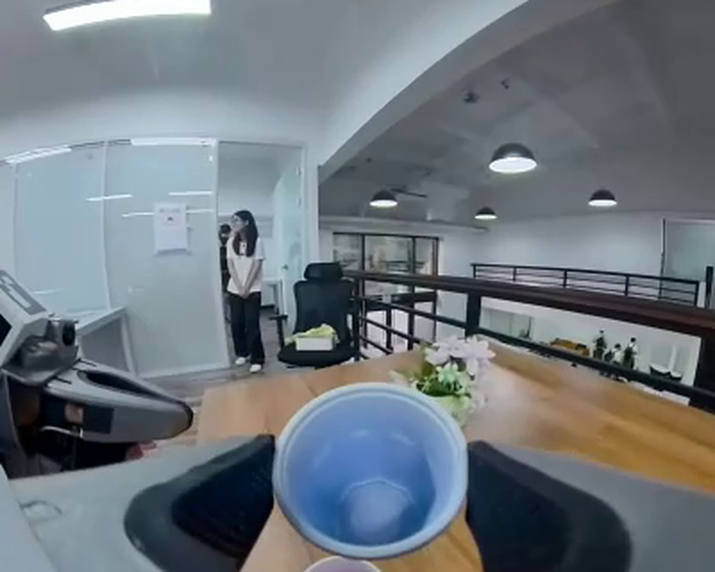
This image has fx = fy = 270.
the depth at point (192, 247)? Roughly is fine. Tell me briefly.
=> Looking through the camera, point (192, 247) is about 251 centimetres away.
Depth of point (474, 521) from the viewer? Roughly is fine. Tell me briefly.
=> Along the camera's viewing axis, point (474, 521) is 7 centimetres out.
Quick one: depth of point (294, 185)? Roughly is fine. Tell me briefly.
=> In this image, the depth of point (294, 185) is roughly 320 centimetres.
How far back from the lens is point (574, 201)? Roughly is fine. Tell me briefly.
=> Along the camera's viewing axis, point (574, 201) is 436 centimetres out.
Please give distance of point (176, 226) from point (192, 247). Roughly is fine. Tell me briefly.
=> Between point (176, 226) and point (192, 247), the distance is 27 centimetres.
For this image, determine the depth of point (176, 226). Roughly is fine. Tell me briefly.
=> Point (176, 226) appears at a camera distance of 242 centimetres.
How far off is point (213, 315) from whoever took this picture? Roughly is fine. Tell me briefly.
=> Point (213, 315) appears at a camera distance of 264 centimetres.
